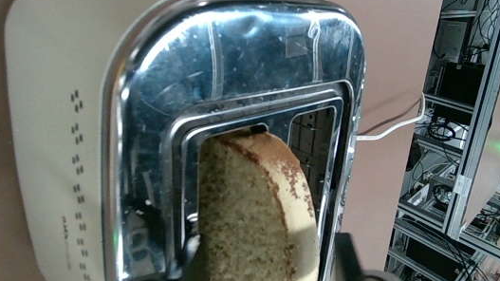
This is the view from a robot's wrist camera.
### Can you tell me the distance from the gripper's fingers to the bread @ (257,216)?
About 0.023 m.

